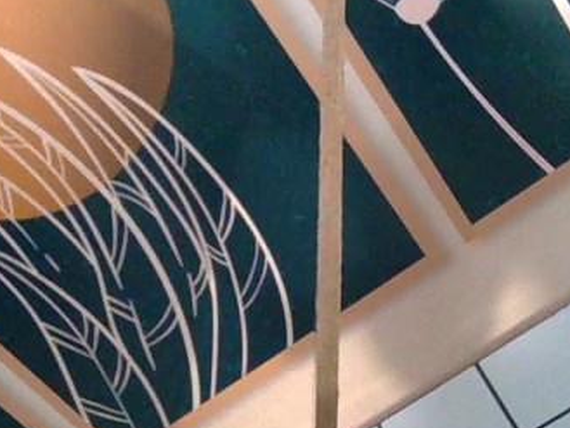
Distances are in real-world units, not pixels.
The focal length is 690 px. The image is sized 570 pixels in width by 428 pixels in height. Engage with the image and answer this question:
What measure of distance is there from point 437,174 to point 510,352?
167mm

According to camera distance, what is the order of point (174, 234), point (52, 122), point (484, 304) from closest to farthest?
1. point (52, 122)
2. point (174, 234)
3. point (484, 304)

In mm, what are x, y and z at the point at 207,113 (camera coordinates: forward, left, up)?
(483, 54, 69)

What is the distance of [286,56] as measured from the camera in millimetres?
474

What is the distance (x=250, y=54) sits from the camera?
1.546 ft

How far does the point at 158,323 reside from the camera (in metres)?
0.54

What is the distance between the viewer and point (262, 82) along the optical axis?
479 millimetres

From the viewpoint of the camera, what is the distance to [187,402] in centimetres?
56.5

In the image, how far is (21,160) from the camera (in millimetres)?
481

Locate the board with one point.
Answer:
(330, 191)

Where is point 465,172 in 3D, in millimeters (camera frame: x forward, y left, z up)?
(517, -136, 31)

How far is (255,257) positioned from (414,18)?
0.21 metres

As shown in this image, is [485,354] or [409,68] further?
[485,354]

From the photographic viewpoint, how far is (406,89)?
491 mm

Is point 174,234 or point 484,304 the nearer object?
point 174,234

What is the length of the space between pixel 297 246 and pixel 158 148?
0.415ft

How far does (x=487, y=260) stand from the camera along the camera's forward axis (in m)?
0.54

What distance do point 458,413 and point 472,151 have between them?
0.21m
